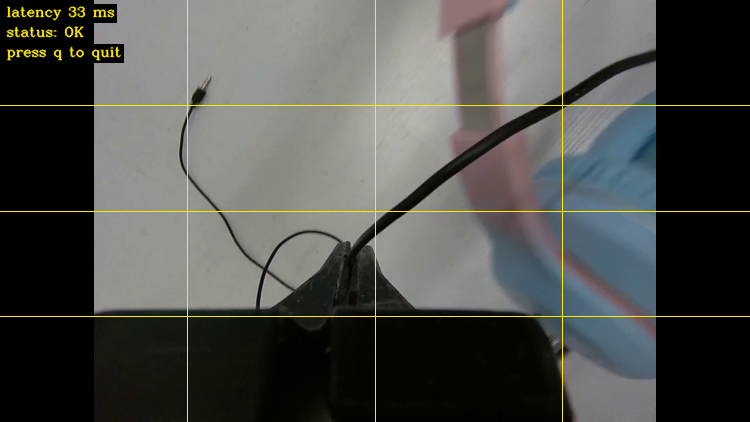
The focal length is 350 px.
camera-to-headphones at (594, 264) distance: 11 cm.
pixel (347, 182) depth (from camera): 32 cm.
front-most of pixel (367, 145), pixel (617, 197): Pixel (617, 197).
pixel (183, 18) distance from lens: 32 cm.
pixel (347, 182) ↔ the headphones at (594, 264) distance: 23 cm.
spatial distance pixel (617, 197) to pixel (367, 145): 23 cm.
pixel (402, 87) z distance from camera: 30 cm.
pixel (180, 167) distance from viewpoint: 34 cm.
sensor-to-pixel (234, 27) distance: 31 cm.
